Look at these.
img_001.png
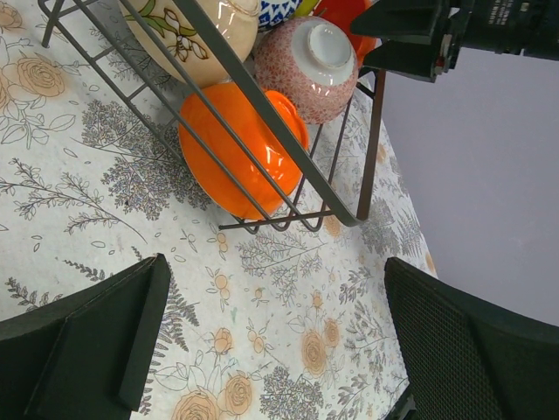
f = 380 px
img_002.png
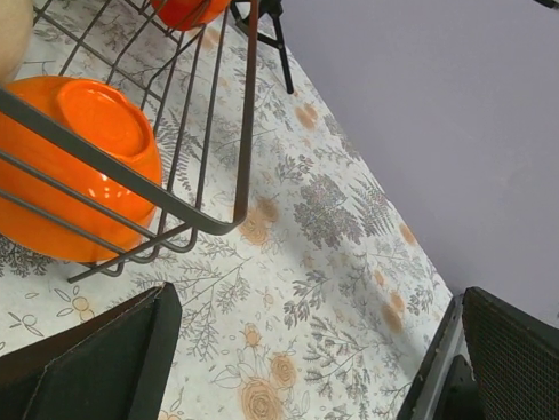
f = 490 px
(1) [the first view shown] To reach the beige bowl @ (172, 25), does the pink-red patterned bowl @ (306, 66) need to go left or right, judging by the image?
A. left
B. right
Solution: A
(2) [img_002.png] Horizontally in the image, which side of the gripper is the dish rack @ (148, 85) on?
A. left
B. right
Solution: A
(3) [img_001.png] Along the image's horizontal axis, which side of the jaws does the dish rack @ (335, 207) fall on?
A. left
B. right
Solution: B
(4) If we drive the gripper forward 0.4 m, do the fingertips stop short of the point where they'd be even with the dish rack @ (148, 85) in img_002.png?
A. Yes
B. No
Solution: B
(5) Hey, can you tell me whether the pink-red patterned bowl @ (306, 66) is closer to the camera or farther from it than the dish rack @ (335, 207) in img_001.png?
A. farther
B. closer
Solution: A
